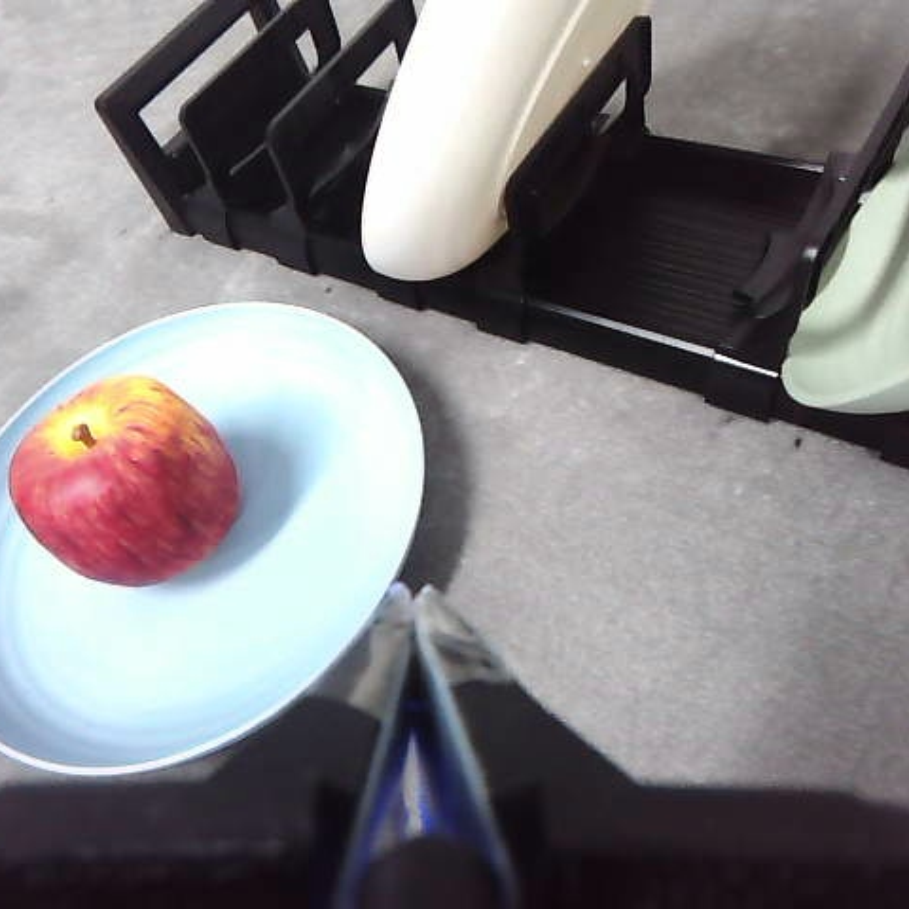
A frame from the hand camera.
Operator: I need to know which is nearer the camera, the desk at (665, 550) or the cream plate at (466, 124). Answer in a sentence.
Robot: Checking the desk at (665, 550) against the cream plate at (466, 124), the one with less depth is the cream plate.
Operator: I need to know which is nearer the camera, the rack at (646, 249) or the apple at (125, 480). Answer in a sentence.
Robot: Checking the rack at (646, 249) against the apple at (125, 480), the one with less depth is the apple.
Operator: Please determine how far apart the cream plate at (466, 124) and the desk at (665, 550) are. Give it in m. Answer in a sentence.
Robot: The cream plate at (466, 124) and the desk at (665, 550) are 0.151 m apart.
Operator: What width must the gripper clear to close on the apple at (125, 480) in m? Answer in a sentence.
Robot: The apple at (125, 480) measures 0.069 m across.
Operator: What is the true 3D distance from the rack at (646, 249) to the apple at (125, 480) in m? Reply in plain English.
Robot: Straight-line distance, the rack at (646, 249) to the apple at (125, 480): 0.228 m.
